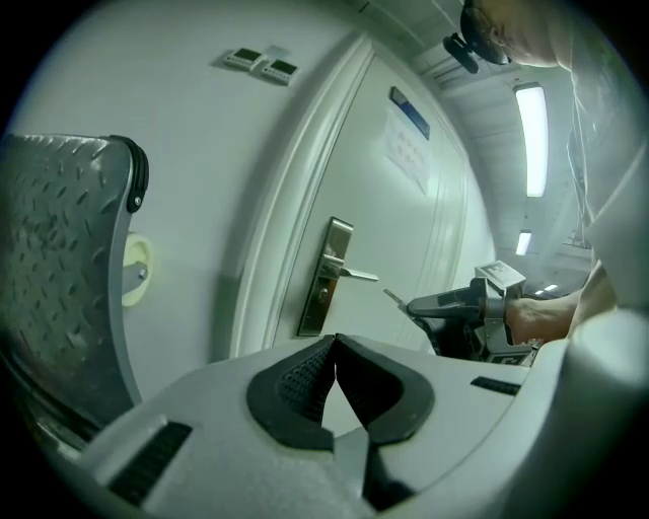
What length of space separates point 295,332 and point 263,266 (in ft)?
0.68

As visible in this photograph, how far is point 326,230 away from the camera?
1.263 ft

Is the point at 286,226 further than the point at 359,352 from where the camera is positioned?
Yes

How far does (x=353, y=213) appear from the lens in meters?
0.42

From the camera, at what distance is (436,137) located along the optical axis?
0.60m

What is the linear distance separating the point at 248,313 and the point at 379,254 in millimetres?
412

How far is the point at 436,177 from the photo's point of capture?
2.031 ft

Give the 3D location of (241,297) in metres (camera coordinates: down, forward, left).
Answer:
(0.080, 0.282, 0.175)

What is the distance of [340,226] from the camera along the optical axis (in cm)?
39.3

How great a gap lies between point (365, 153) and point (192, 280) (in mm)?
557

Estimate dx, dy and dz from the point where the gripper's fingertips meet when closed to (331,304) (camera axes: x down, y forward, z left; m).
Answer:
(0.078, 0.314, -0.001)

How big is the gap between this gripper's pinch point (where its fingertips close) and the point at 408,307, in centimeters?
17.0

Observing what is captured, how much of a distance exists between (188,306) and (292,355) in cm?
33.0

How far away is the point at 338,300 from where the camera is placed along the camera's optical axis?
43.4cm

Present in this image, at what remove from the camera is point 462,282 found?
0.99 metres

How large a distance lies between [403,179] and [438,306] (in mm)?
490

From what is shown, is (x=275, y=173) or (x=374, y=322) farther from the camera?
(x=374, y=322)

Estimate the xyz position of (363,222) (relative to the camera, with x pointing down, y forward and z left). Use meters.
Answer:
(-0.106, 0.438, -0.105)

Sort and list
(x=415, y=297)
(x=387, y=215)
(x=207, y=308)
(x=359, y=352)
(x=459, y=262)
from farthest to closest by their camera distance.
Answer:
(x=459, y=262) > (x=415, y=297) > (x=387, y=215) > (x=207, y=308) > (x=359, y=352)

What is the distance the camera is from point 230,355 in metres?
0.28

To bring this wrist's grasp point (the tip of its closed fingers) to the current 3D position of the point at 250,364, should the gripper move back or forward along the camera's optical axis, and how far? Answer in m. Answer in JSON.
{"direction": "back", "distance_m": 0.045}

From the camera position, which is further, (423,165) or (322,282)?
(423,165)

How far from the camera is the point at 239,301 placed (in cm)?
28.1

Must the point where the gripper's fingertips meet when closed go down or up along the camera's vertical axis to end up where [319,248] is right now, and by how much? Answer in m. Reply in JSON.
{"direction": "up", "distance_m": 0.077}

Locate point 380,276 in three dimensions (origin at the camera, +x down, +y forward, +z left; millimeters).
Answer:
(61, 506, -181)

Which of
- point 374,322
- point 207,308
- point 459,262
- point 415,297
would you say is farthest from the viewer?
point 459,262

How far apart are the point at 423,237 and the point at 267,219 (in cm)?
62.7
